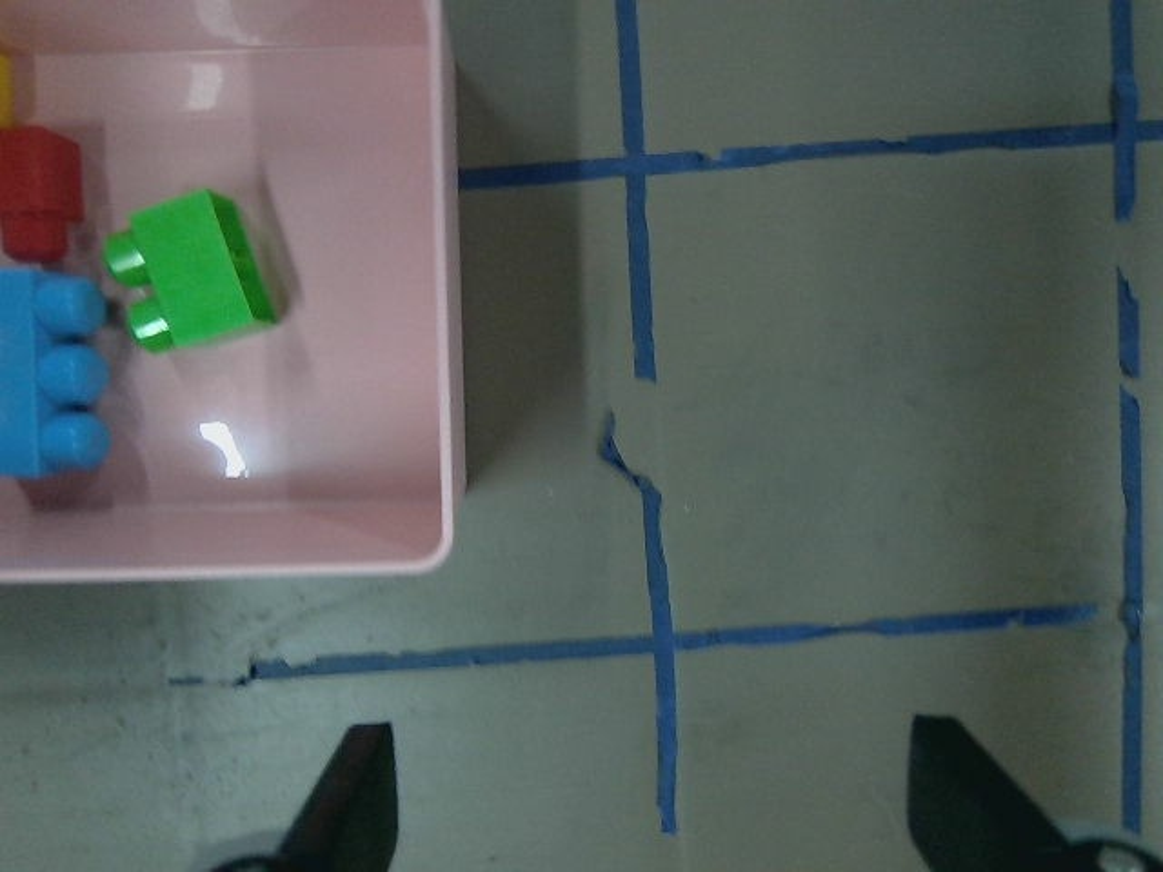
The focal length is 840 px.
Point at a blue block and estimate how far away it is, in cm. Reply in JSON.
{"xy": [55, 376], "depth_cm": 38.1}
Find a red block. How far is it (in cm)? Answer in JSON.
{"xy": [42, 200], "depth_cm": 37.9}
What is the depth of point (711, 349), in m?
0.413
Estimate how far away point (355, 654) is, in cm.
42.5
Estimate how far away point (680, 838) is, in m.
0.433
